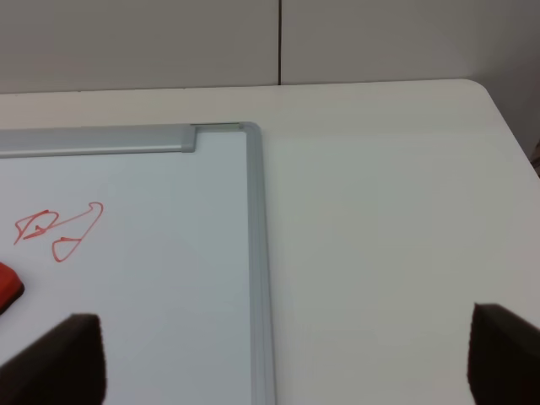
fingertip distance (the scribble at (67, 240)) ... 16.3 inches
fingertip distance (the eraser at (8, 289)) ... 15.2 inches
